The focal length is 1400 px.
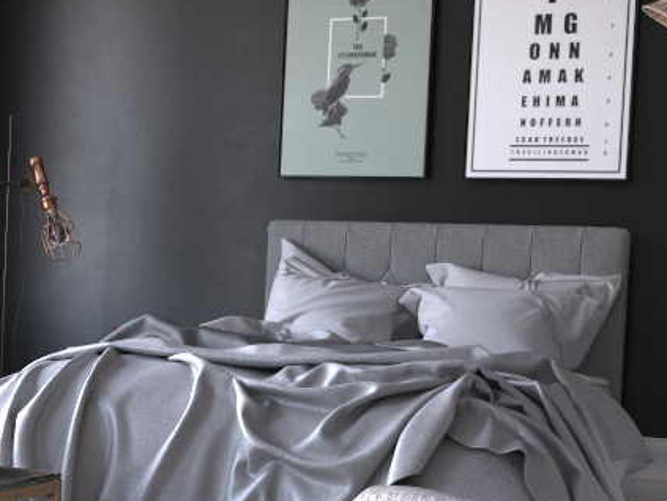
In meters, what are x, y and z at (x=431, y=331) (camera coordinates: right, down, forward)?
(0.43, 0.36, 6.26)

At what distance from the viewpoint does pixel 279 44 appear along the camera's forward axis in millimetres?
7363

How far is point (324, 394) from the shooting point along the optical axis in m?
4.35

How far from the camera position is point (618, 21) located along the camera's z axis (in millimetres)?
6767

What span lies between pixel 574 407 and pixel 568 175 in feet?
7.82

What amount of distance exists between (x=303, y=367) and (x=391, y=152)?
2.62m

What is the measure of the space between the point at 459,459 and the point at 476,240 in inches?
110

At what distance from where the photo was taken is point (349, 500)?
161 inches

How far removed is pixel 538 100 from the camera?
22.5 ft

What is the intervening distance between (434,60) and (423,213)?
758mm

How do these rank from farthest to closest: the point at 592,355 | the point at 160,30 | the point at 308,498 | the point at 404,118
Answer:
1. the point at 160,30
2. the point at 404,118
3. the point at 592,355
4. the point at 308,498

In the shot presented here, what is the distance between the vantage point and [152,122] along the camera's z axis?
758cm

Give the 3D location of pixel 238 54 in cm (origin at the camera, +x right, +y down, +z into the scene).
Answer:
(-50, -103, 744)

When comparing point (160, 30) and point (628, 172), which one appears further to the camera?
point (160, 30)

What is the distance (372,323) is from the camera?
255 inches

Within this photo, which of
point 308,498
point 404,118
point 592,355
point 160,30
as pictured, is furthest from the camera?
point 160,30

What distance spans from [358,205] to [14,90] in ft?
7.07

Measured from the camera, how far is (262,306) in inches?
289

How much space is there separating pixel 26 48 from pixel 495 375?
14.5 feet

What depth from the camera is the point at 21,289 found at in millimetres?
7808

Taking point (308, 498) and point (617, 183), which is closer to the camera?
point (308, 498)

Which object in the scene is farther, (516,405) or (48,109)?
(48,109)

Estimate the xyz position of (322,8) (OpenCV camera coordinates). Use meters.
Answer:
(-0.06, -1.23, 7.24)
